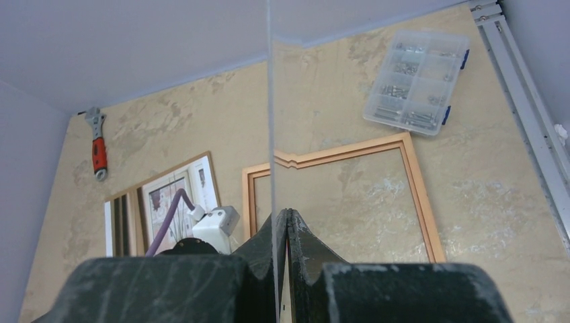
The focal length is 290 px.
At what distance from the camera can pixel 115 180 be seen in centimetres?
73.6

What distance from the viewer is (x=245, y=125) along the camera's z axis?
26.23 inches

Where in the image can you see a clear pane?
[271, 101]

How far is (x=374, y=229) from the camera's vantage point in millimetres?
503

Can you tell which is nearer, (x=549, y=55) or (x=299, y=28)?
(x=549, y=55)

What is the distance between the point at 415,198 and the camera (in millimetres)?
499

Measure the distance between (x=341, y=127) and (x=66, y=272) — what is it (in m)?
0.72

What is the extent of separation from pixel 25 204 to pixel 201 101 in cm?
53.5

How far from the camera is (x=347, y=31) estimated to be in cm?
65.7

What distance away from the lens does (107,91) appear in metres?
0.81

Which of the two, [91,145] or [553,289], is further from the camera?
[91,145]

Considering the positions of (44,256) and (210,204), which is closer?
(210,204)

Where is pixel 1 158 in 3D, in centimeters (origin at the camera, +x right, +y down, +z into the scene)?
(-72.2, -1.8, 72.1)

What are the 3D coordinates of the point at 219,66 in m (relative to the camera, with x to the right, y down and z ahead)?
(-0.180, -0.252, 0.740)

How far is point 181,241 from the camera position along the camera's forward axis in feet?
1.06

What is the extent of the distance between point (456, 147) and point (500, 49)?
222mm

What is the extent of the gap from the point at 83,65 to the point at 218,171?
443 millimetres

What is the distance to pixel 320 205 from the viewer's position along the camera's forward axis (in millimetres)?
547
